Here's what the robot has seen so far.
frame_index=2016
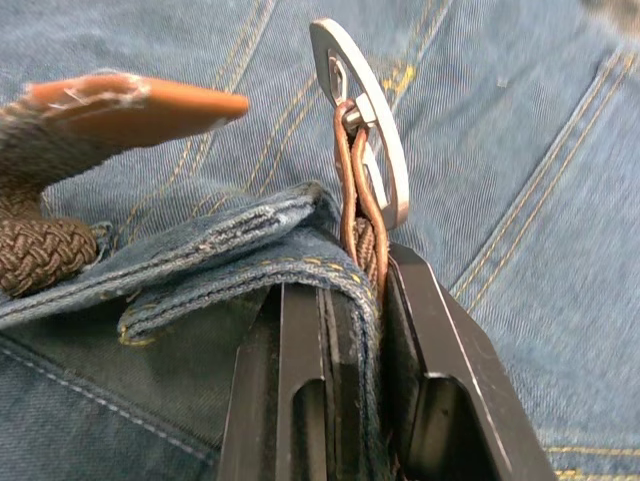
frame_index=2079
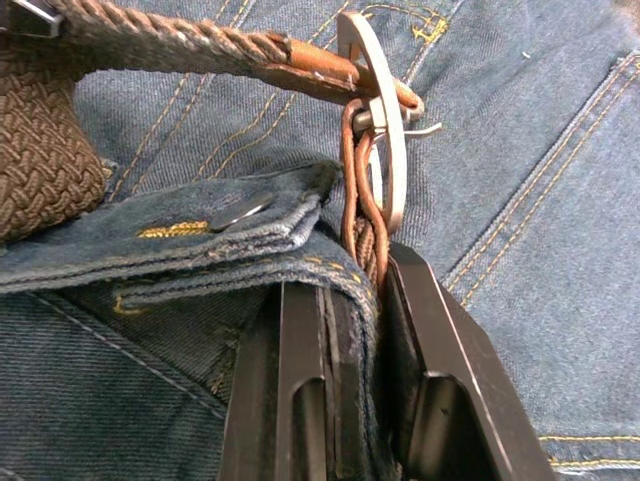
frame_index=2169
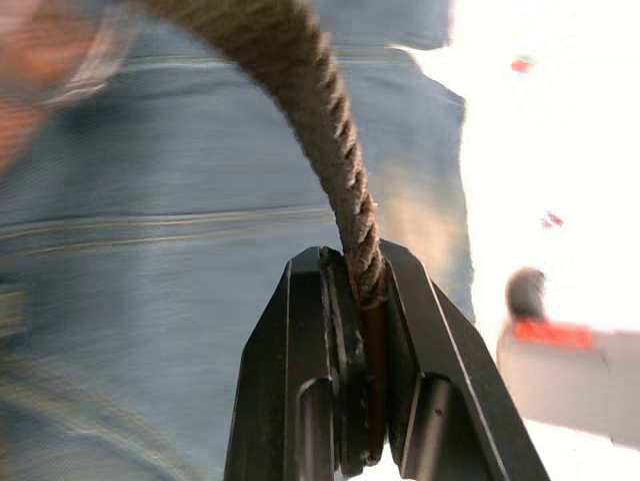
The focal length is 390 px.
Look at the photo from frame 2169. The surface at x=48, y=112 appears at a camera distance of 13.1 centimeters.
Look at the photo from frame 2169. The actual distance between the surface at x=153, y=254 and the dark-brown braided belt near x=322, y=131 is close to 11.8 centimeters.
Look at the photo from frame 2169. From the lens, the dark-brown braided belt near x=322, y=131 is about 6.5 centimeters away.
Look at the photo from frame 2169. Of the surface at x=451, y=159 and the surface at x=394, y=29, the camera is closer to the surface at x=394, y=29.
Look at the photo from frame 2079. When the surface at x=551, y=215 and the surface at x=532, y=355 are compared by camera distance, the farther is the surface at x=551, y=215.
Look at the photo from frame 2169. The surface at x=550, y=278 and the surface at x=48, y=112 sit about 65.1 centimeters from each other.
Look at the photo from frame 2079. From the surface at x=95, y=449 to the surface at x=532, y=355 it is 13.8 centimeters.
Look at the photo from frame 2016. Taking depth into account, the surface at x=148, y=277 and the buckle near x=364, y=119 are 5.3 centimeters apart.
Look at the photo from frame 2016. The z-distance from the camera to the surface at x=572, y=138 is 16.7 centimeters.
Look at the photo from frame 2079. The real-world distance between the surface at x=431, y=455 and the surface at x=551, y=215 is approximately 13.3 centimeters.
